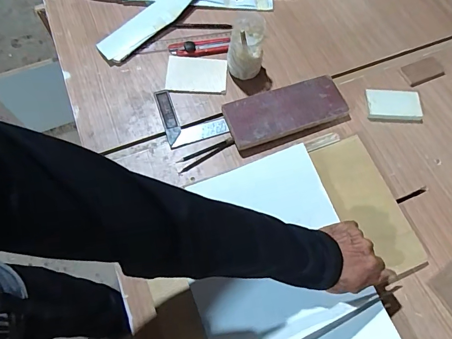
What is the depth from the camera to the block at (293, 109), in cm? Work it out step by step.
Opposite edges: (228, 129), (341, 95)
True size parallel to the image plane: about 20.7 cm
Size in pixels = sqrt((341 - 228)^2 + (129 - 95)^2) = 118 px
Focal length: about 360 px
Depth = focal length * true size / size in pixels = 360 * 20.7 / 118 = 63.2 cm
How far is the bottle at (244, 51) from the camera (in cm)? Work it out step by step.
Opposite edges: (249, 13), (242, 81)
True size parallel to the image plane: about 12.2 cm
Size in pixels = sqrt((249 - 242)^2 + (81 - 13)^2) = 68 px
Depth = focal length * true size / size in pixels = 360 * 12.2 / 68 = 64.6 cm
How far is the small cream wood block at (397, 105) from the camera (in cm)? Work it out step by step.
Opposite edges: (366, 105), (422, 107)
True size parallel to the image plane: about 10.1 cm
Size in pixels = sqrt((422 - 366)^2 + (107 - 105)^2) = 56 px
Depth = focal length * true size / size in pixels = 360 * 10.1 / 56 = 64.9 cm
